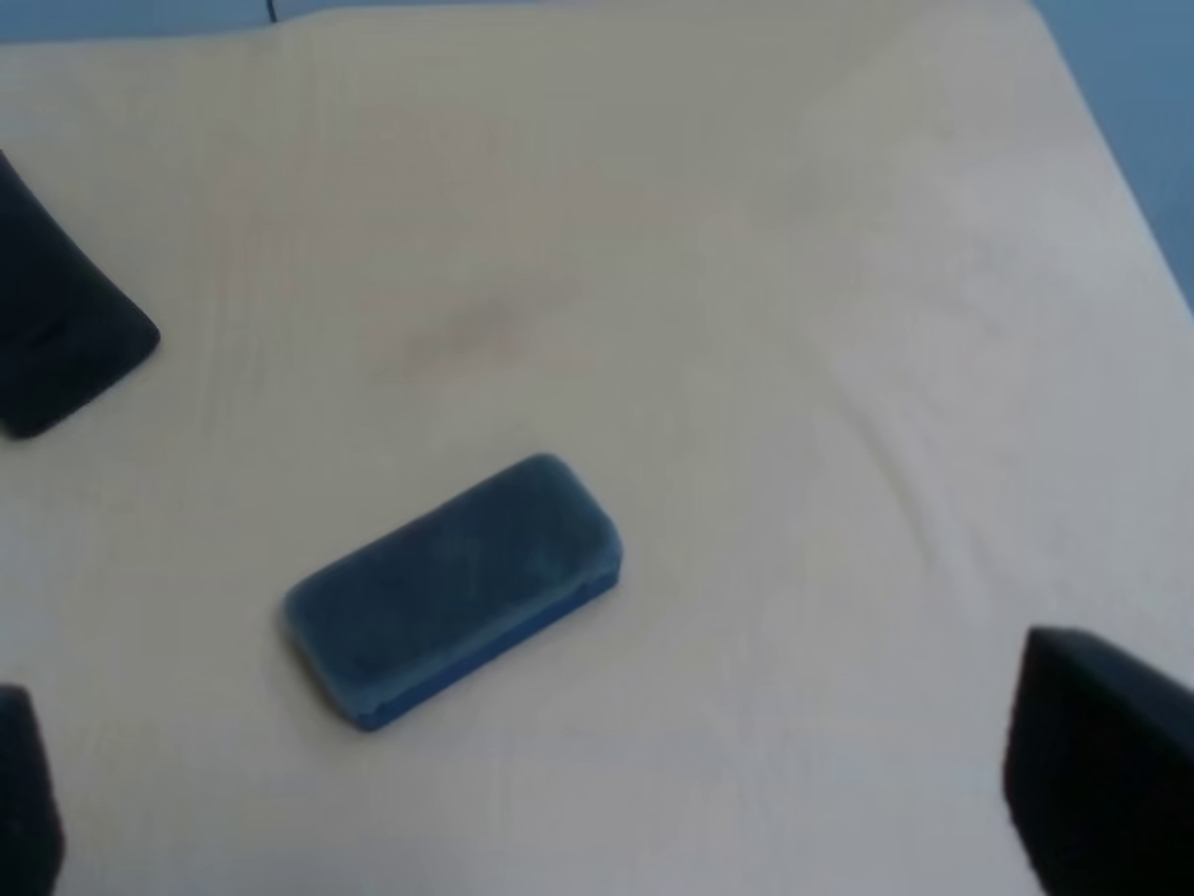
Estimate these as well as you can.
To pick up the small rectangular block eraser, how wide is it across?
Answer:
55 millimetres.
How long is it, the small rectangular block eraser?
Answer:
112 millimetres.
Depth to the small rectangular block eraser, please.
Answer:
385 millimetres.
